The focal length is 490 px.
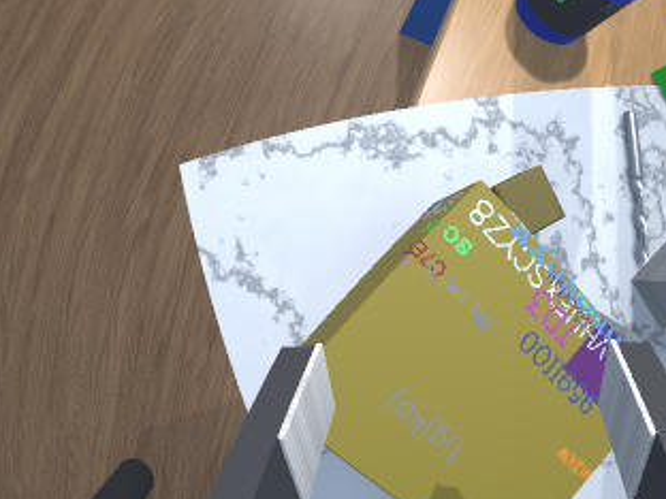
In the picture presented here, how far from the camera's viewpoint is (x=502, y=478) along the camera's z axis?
7.23 inches

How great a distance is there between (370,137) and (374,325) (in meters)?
0.118

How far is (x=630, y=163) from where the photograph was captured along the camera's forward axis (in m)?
0.267

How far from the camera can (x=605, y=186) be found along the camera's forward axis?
0.888ft

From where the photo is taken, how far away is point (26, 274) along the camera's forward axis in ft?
3.208

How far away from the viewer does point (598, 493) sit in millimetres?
261

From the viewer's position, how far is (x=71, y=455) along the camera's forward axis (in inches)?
37.87

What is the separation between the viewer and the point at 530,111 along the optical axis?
269 mm

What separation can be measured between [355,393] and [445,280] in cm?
5.5

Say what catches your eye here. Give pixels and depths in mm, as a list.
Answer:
- cube (530, 199): 234 mm
- box (468, 376): 185 mm

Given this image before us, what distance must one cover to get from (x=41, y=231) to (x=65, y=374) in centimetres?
30.9

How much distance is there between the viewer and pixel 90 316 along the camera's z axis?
984 mm

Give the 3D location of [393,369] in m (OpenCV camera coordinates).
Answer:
(0.023, 0.046, 0.183)

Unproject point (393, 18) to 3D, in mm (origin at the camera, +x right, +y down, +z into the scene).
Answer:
(111, -538, 1061)
